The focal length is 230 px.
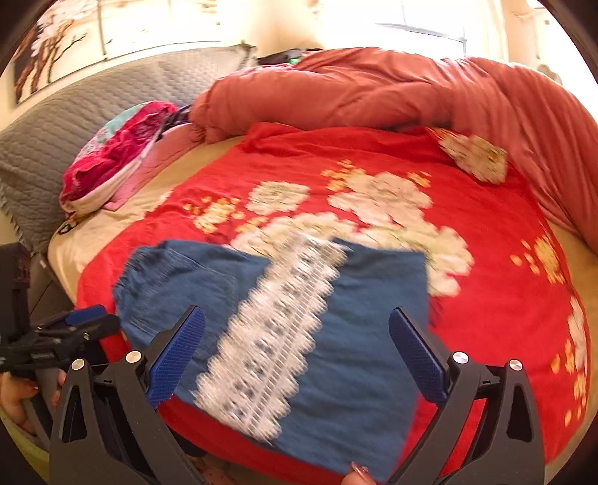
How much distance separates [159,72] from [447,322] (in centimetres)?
156.7

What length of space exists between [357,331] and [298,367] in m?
0.057

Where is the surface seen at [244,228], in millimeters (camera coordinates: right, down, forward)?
(-82, -26, 349)

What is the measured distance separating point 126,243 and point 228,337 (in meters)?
0.322

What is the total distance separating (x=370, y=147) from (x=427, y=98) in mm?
201

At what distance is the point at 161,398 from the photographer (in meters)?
0.060

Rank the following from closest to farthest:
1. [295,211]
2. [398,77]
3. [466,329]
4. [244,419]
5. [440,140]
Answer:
[244,419] < [466,329] < [295,211] < [440,140] < [398,77]

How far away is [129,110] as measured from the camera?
0.636m

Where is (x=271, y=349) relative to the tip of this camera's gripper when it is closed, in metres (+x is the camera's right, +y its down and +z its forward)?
(-0.022, 0.048, 0.044)

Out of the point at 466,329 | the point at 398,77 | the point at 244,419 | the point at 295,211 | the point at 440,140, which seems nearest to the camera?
the point at 244,419

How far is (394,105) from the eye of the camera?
444 mm

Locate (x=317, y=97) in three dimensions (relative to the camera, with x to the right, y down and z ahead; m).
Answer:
(0.054, -0.409, 0.536)

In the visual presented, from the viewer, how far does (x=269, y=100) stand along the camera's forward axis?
59.3 cm

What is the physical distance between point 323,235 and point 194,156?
2.212 feet

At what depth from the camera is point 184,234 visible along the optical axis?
14.02 inches

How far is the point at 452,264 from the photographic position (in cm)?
23.9

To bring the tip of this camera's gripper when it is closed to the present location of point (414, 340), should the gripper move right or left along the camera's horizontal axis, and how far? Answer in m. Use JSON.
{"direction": "right", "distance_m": 0.049}

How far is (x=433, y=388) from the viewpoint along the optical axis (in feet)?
0.203

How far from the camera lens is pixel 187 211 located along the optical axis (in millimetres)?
418

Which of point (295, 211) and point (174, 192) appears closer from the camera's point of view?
point (295, 211)

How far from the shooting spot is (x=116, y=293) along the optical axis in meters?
0.209

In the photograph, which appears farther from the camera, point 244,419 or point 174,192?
point 174,192

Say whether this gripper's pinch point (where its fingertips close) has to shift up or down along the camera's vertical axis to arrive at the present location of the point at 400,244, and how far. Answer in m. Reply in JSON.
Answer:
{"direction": "up", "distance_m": 0.038}

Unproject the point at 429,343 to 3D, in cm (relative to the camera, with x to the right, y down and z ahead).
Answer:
(5.4, 4.0, 7.7)

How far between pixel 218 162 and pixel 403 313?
1.943ft

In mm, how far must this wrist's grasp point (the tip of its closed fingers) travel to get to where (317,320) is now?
72

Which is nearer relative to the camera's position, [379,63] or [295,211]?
[295,211]
